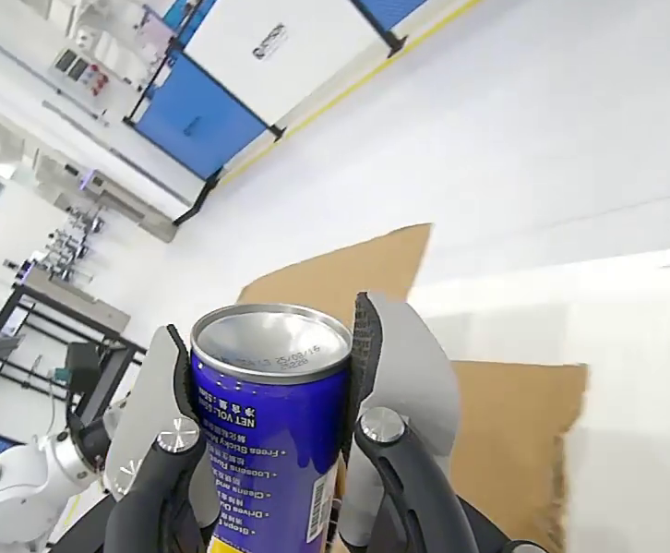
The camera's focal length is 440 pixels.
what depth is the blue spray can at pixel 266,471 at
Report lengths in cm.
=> ~10.5 centimeters
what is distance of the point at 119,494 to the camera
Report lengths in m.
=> ~0.077 meters
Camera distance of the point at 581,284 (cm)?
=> ~40.6 centimeters
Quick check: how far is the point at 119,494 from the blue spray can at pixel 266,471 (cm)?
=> ~3.7 centimeters
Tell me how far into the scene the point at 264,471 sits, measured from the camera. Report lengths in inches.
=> ~4.1 inches
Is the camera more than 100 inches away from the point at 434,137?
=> nope
